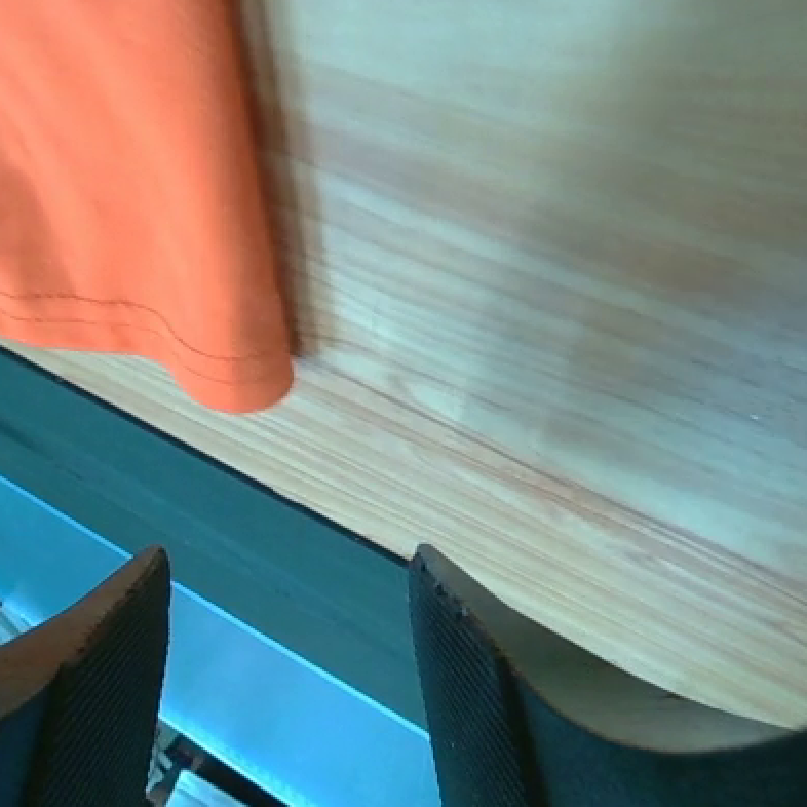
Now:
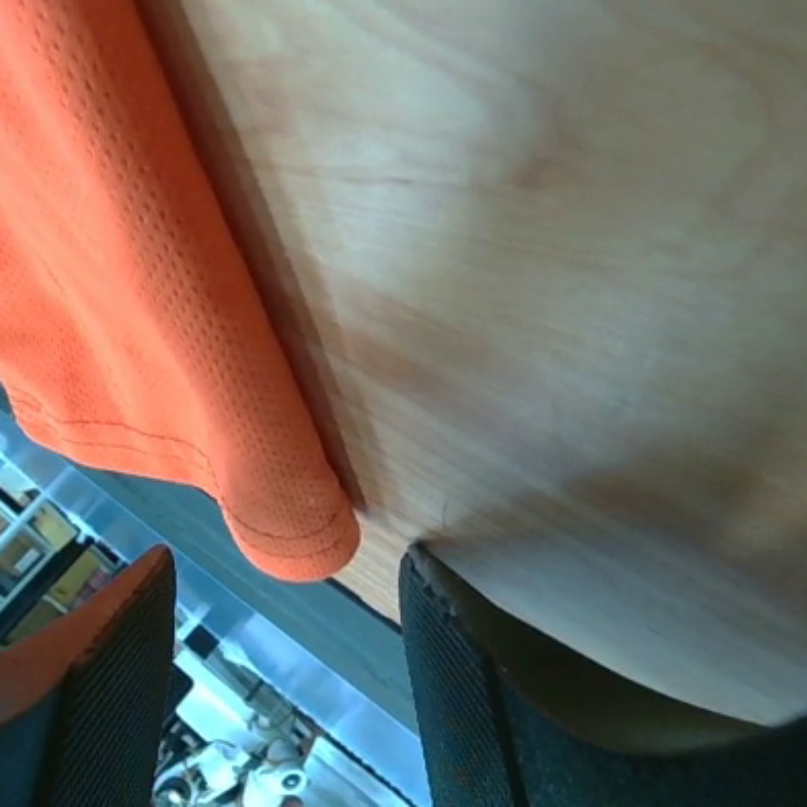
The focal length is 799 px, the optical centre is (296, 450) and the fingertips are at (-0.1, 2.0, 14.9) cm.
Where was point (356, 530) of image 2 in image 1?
[289, 375]
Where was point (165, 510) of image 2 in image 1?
[62, 456]
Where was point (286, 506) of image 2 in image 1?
[246, 321]
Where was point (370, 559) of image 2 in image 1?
[292, 423]
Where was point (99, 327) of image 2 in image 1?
[68, 186]
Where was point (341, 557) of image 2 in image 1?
[275, 392]
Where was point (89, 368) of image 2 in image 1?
[45, 238]
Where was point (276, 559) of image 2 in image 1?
[225, 387]
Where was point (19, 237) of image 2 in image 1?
out of view
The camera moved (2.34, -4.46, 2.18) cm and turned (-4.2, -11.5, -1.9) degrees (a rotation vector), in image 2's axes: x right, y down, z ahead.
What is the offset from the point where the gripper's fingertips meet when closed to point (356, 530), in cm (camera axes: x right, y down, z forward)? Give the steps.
In image 1: (289, 375)
Lens distortion: small
Without the rotation = (289, 375) rotated by (4.2, 11.5, 1.9) degrees = (456, 316)
Parallax in y = 316 - 530 = -214 px
Pixels from centre = 316 - 450 = -134 px
Depth = (focal length * move down - pixels from centre * move ahead) / parallax = (799 * (-4.46) - (-134) * 2.18) / (-214) = (-3563.54 - (-292.12)) / (-214) = -3271.42 / (-214) = 15.3 cm
Right of the camera = (x - centre x) * depth / focal length = (356 - 296) * 15.3 / 799 = 1.1 cm
Down from the camera = (y - centre y) * depth / focal length = (530 - 450) * 15.3 / 799 = 1.5 cm
Offset = (right, down, depth) - fingertips = (1.1, 1.5, 15.3) - (-0.1, 2.0, 14.9) = (1.2, -0.5, 0.4) cm
If I closed now, would that point be between the fingertips? maybe
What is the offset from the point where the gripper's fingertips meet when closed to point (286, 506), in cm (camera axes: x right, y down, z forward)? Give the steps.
In image 1: (246, 321)
Lens distortion: small
Without the rotation = (246, 321) rotated by (4.2, 11.5, 1.9) degrees = (413, 260)
Parallax in y = 260 - 506 = -246 px
Pixels from centre = 260 - 450 = -190 px
Depth = (focal length * move down - pixels from centre * move ahead) / parallax = (799 * (-4.46) - (-190) * 2.18) / (-246) = (-3563.54 - (-414.2)) / (-246) = -3149.34 / (-246) = 12.8 cm
Right of the camera = (x - centre x) * depth / focal length = (286 - 296) * 12.8 / 799 = -0.2 cm
Down from the camera = (y - centre y) * depth / focal length = (506 - 450) * 12.8 / 799 = 0.9 cm
Offset = (right, down, depth) - fingertips = (-0.2, 0.9, 12.8) - (-0.1, 2.0, 14.9) = (-0.1, -1.1, -2.1) cm
If I closed now, would that point be between the fingertips? no
